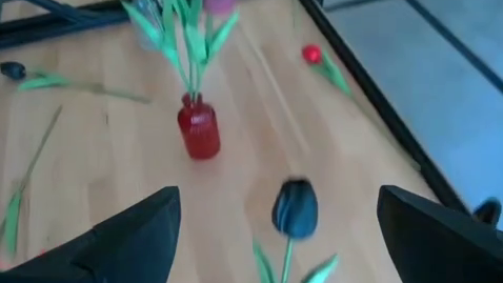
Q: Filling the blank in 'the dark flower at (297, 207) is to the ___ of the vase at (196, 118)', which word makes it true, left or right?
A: Right.
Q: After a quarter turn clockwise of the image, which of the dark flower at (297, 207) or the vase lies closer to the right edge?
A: The vase.
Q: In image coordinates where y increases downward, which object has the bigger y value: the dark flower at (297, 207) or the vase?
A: The dark flower.
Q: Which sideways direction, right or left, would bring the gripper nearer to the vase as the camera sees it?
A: Left.
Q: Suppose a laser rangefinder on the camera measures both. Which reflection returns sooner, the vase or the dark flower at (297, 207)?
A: The dark flower.
